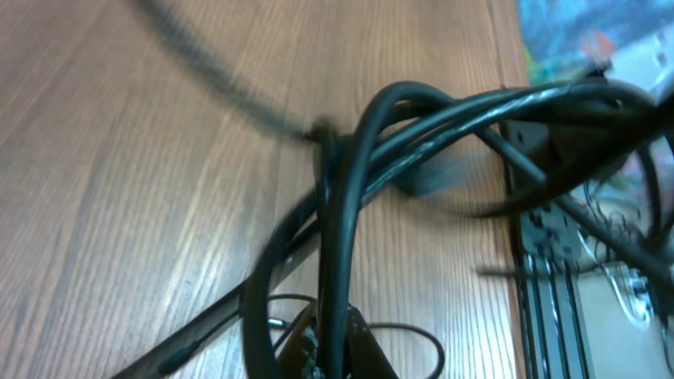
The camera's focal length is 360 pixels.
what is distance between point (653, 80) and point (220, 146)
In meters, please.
0.415 meters
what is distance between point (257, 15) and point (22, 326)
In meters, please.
0.469 meters
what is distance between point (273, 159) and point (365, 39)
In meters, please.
0.251 meters
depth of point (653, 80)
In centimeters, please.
27.8 centimeters
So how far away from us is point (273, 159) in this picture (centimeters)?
43.1 centimeters
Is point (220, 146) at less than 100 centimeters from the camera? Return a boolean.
true
